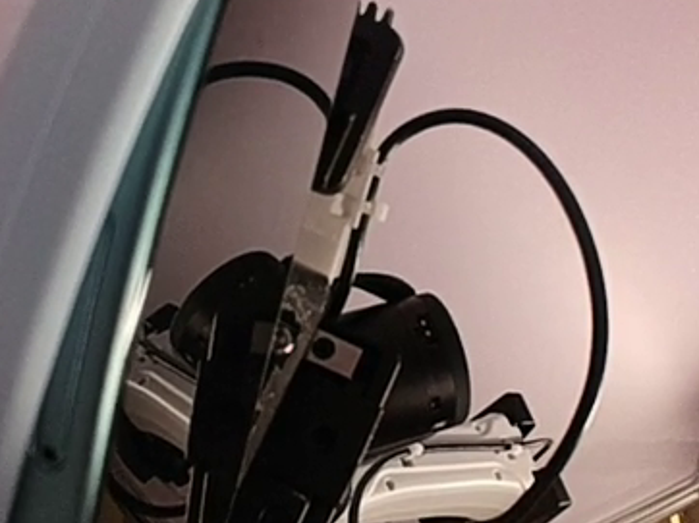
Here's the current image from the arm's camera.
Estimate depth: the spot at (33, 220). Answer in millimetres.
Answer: 38 millimetres
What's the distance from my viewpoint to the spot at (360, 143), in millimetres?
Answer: 173 millimetres
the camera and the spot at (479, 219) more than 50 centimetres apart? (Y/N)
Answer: Y
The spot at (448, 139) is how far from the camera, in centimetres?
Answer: 73.6 centimetres
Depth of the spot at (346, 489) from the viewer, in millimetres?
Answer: 161 millimetres
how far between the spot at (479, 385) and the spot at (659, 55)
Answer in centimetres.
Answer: 46.8 centimetres
